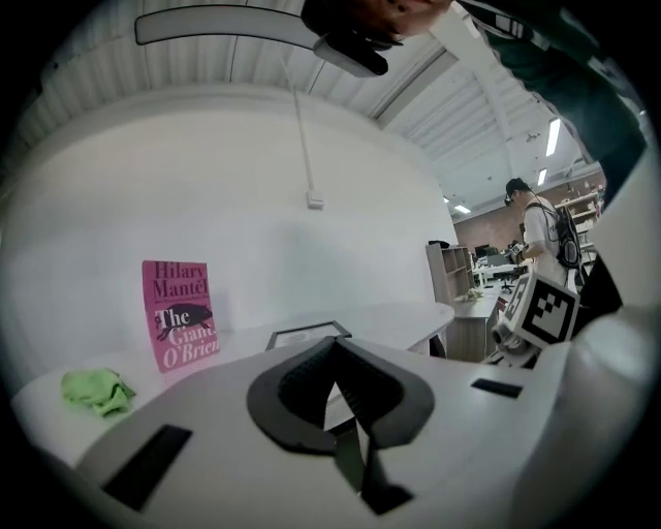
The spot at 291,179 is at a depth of 76.7 centimeters.
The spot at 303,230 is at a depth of 74.2 centimeters.
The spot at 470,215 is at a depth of 457.7 centimeters.
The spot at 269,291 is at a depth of 61.9 centimeters.
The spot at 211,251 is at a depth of 54.2 centimeters.
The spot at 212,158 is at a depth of 58.6 centimeters.
